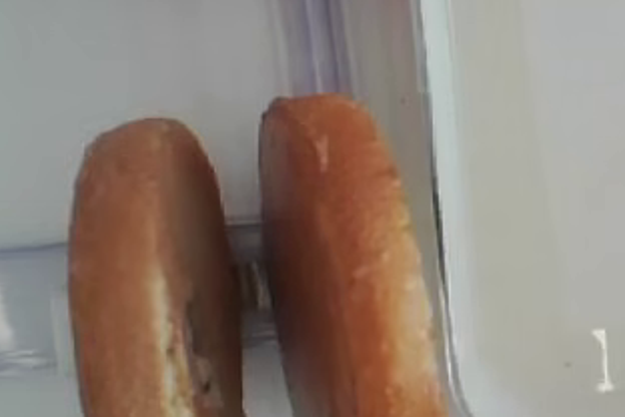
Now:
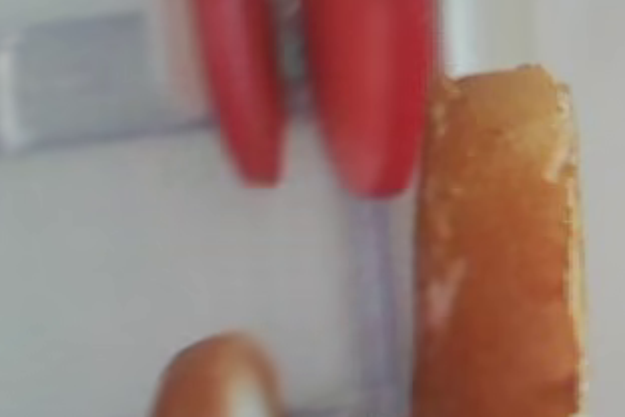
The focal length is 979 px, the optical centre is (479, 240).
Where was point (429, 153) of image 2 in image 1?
moved
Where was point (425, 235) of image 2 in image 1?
moved
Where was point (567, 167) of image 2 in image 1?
moved
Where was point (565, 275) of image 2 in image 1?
moved
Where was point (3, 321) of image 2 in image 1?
out of view
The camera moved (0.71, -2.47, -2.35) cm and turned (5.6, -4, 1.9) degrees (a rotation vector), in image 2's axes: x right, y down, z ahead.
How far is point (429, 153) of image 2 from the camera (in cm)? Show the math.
In image 1: it moved, so can't triangulate
Depth ≈ 8.9 cm
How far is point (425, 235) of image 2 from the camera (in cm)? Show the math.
In image 1: it moved, so can't triangulate
Depth ≈ 8.6 cm
